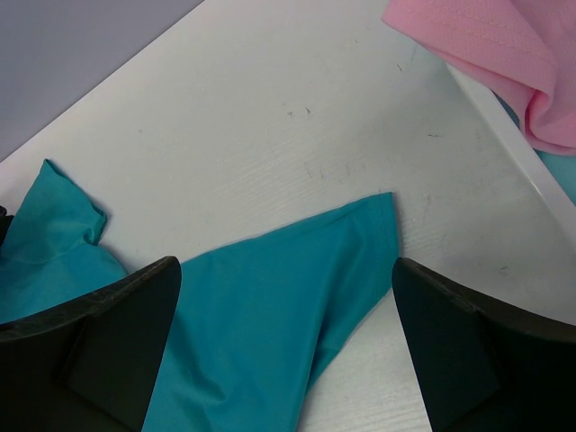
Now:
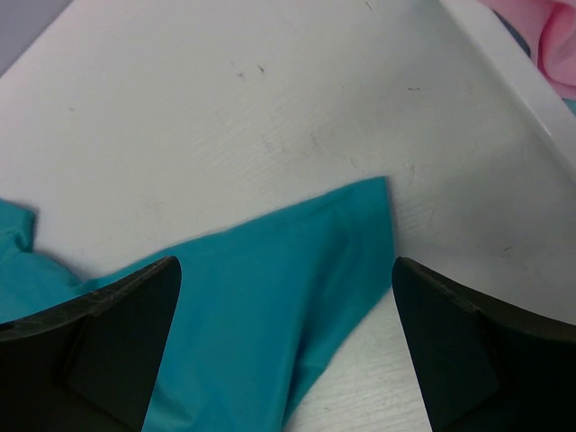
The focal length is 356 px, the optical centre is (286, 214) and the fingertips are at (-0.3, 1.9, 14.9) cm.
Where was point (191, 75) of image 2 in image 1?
[248, 110]
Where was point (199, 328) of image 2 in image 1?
[234, 317]
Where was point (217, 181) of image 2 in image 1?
[262, 198]
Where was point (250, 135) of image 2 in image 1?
[295, 163]
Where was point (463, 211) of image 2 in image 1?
[468, 236]
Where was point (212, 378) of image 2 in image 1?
[245, 360]
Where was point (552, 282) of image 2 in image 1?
[539, 297]
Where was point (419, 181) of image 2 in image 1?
[434, 209]
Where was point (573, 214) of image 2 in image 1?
[556, 244]
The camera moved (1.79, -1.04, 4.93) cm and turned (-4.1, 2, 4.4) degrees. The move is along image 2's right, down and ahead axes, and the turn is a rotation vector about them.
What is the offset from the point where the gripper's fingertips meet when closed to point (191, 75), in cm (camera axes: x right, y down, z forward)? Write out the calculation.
Same point in image 1: (248, 110)
Lens distortion: small
Corrected for the turn = (248, 110) rotated by (4.1, -2, -4.4) degrees = (225, 85)
Parallax in x = 225 - 191 = 34 px
Pixels from centre = 225 - 286 = -61 px
Depth = (focal length * move right - pixels from centre * move ahead) / parallax = (356 * 1.79 - (-61) * 4.93) / 34 = (637.24 - (-300.73)) / 34 = 937.97 / 34 = 27.6 cm
Right of the camera = (x - centre x) * depth / focal length = (191 - 286) * 27.6 / 356 = -7.4 cm
Down from the camera = (y - centre y) * depth / focal length = (75 - 214) * 27.6 / 356 = -10.8 cm
From the fingertips = (right, down, depth) - fingertips = (-7.4, -10.8, 27.6) - (-0.3, 1.9, 14.9) = (-7.1, -12.7, 12.7) cm
Between the fingers? no
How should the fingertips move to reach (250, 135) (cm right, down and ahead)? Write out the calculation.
Same point in image 1: (295, 163)
Lens distortion: small
Corrected for the turn = (295, 163) rotated by (4.1, -2, -4.4) degrees = (278, 137)
Parallax in x = 278 - 250 = 28 px
Pixels from centre = 278 - 286 = -8 px
Depth = (focal length * move right - pixels from centre * move ahead) / parallax = (356 * 1.79 - (-8) * 4.93) / 28 = (637.24 - (-39.44)) / 28 = 676.68 / 28 = 24.2 cm
Right of the camera = (x - centre x) * depth / focal length = (250 - 286) * 24.2 / 356 = -2.4 cm
Down from the camera = (y - centre y) * depth / focal length = (135 - 214) * 24.2 / 356 = -5.4 cm
From the fingertips = (right, down, depth) - fingertips = (-2.4, -5.4, 24.2) - (-0.3, 1.9, 14.9) = (-2.1, -7.3, 9.3) cm
Between the fingers? no
